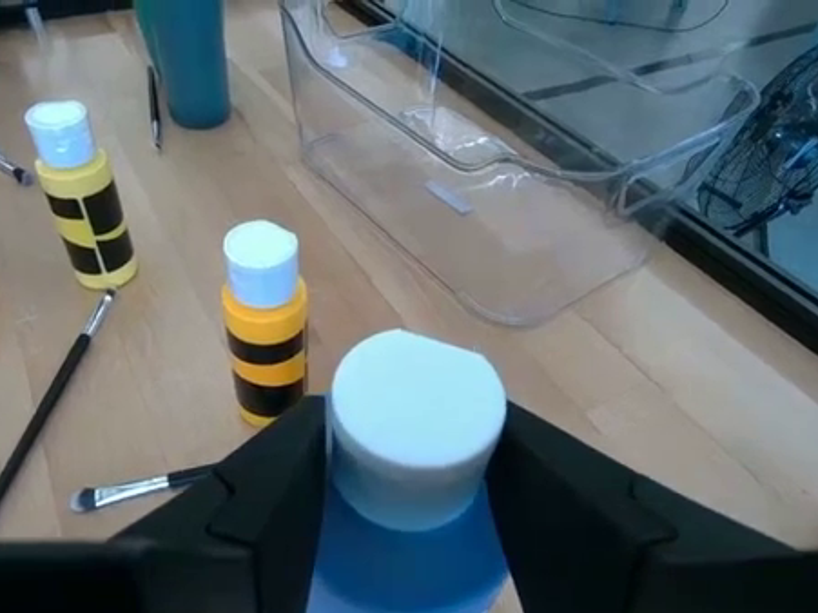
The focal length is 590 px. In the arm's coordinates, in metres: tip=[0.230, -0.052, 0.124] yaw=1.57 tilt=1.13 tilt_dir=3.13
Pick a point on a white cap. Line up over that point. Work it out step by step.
White cap: pixel (410, 427)
Spot straight below the gripper: (411, 421)
Error right in the image ≈ -0.003 m
Error up in the image ≈ -0.013 m
Image right, in the arm's axes = (cos(yaw), sin(yaw)) = (cos(1.57), sin(1.57)) = (0.001, 1.000)
Image up, in the arm's axes = (-sin(yaw), cos(yaw)) = (-1.000, 0.001)
Move = error right * image right + error up * image up = -0.003 * (0.001, 1.000) + (-0.013) * (-1.000, 0.001) = (0.013, -0.003) m
Goal = tip + move = (0.230, -0.052) + (0.013, -0.003) = (0.243, -0.055) m
Distance to move = sqrt(0.013^2 + (-0.003)^2) = 0.013 m
Already lined up (within 0.02 m)? 0.013 < 0.02, so yes
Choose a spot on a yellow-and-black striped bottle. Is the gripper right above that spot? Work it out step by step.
Yellow-and-black striped bottle: pixel (262, 327)
Spot straight below the gripper: (411, 421)
Error right in the image ≈ -0.044 m
Error up in the image ≈ 0.090 m
Image right, in the arm's axes = (cos(yaw), sin(yaw)) = (cos(1.57), sin(1.57)) = (0.001, 1.000)
Image up, in the arm's axes = (-sin(yaw), cos(yaw)) = (-1.000, 0.001)
Move = error right * image right + error up * image up = -0.044 * (0.001, 1.000) + 0.090 * (-1.000, 0.001) = (-0.090, -0.044) m
Goal = tip + move = (0.230, -0.052) + (-0.090, -0.044) = (0.140, -0.096) m
Distance to move = sqrt((-0.090)^2 + (-0.044)^2) = 0.100 m
Lined up (within 0.02 m)? 0.100 >= 0.02, so no
